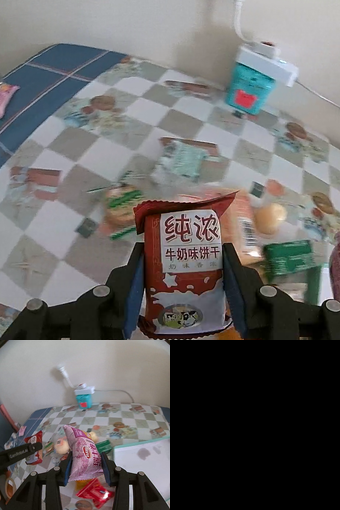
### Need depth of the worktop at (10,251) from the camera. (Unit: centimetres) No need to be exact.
About 22 cm.

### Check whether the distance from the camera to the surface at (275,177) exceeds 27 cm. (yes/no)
yes

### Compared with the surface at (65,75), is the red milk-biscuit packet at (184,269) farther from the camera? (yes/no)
no

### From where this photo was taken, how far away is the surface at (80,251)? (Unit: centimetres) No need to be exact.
Roughly 24 cm from the viewpoint.

